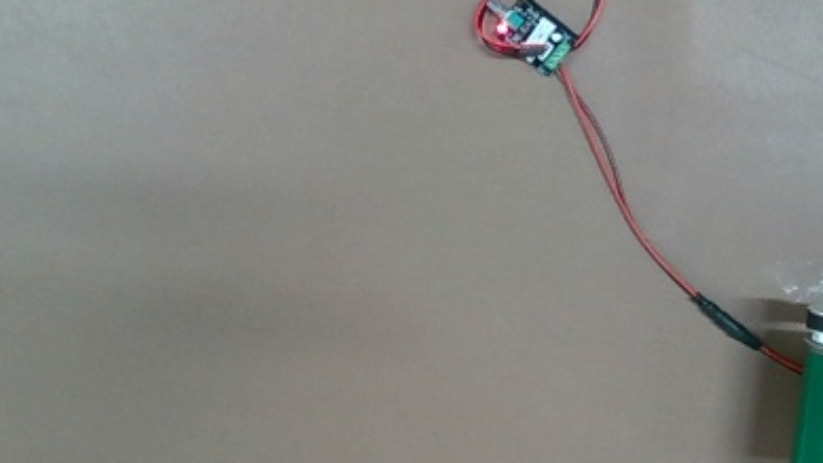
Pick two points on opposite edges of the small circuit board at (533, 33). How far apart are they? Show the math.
Actual span ≈ 5.2 cm
Edges: (504, 9), (563, 57)
Apparent span = √((563 - 504)² + (57 - 9)²) = 76 px
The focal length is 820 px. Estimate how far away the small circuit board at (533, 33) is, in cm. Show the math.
Distance = focal length × actual span / apparent span = 820 × 5.2 / 76 = 56.1 cm
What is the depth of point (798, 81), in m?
0.570
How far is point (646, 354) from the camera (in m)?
0.592
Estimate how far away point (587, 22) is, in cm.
56.8
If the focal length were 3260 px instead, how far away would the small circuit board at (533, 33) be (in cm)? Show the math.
Distance = focal length × actual span / apparent span = 3260 × 5.2 / 76 = 223.1 cm
